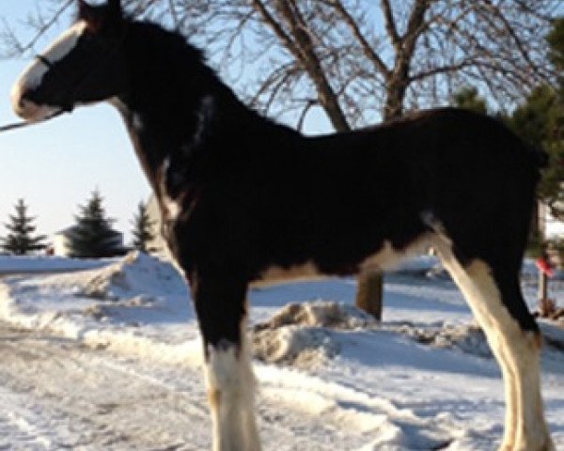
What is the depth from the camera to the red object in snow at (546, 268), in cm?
1028.5
